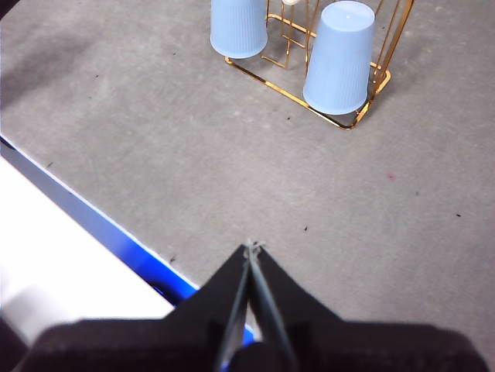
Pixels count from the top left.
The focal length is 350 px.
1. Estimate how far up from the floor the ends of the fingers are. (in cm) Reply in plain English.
The tips are 27.4 cm up.
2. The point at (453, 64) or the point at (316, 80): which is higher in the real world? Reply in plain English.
The point at (316, 80) is higher.
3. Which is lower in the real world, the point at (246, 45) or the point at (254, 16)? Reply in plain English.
The point at (246, 45) is lower.
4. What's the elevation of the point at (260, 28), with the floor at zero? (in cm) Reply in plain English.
It's 8.9 cm up.
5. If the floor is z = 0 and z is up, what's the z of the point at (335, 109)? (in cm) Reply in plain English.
It's 5.0 cm up.
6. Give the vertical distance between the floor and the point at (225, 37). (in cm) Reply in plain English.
It's 8.3 cm up.
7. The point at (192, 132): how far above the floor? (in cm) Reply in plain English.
Its height is 0.0 cm.
